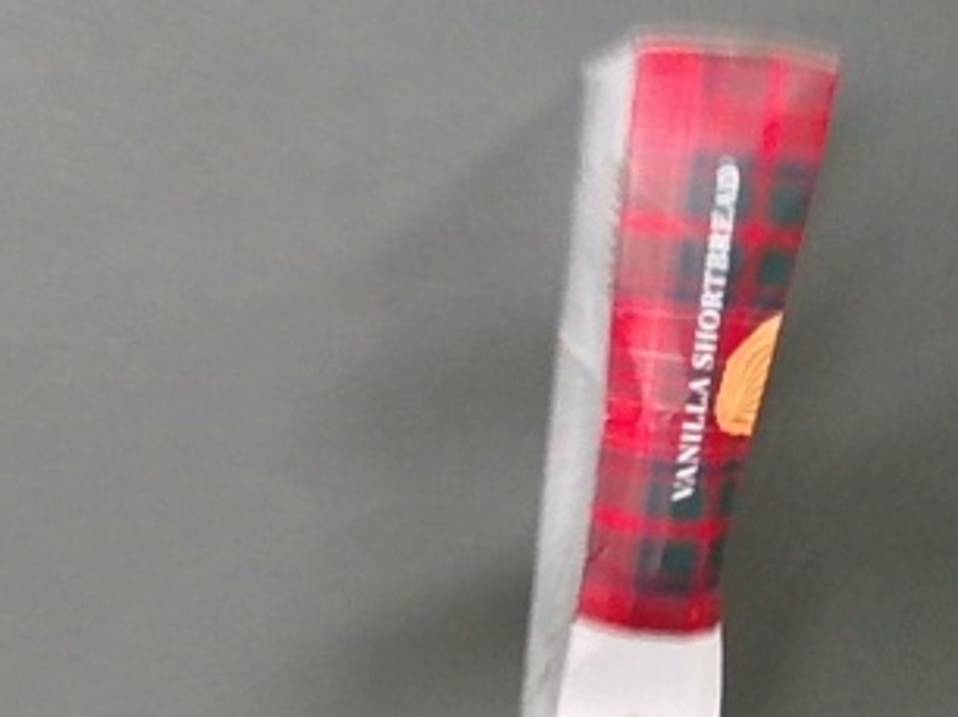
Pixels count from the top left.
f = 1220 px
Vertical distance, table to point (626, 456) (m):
0.102
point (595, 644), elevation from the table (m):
0.101
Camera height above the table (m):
0.349
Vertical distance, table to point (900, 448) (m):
0.000
